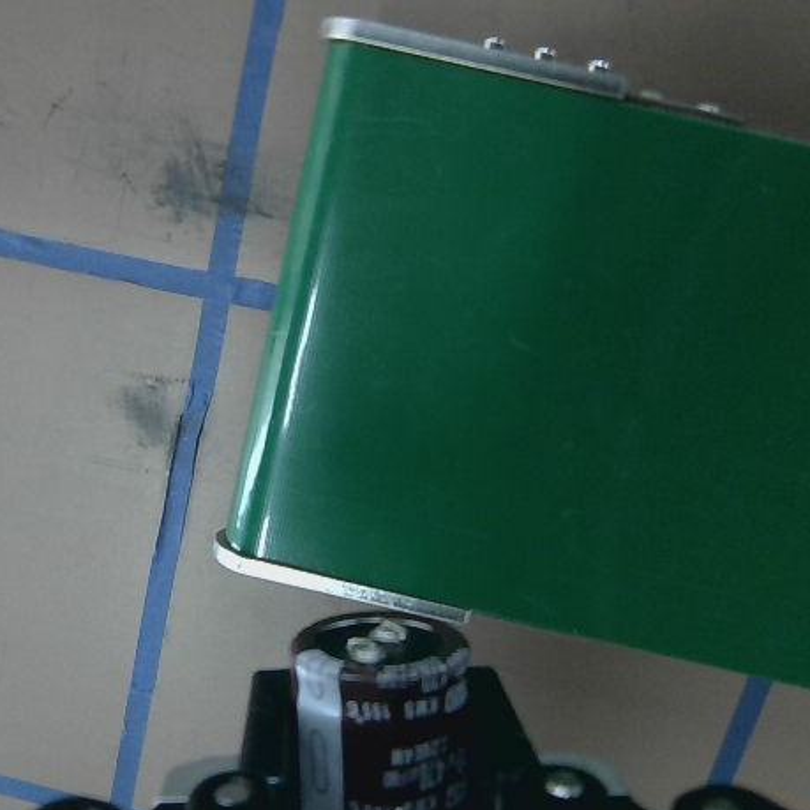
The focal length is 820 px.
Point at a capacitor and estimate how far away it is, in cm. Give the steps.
Pixel: (380, 687)
Opposite edges: (299, 732), (468, 728)
Size in the image = √((468 − 299)² + (732 − 728)²) = 169 px
Actual size ≈ 2.8 cm
Distance = focal length × actual size / size in the image = 820 × 2.8 / 169 = 13.6 cm
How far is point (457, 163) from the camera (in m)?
0.22
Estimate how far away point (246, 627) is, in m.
0.34
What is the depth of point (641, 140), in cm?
21.8
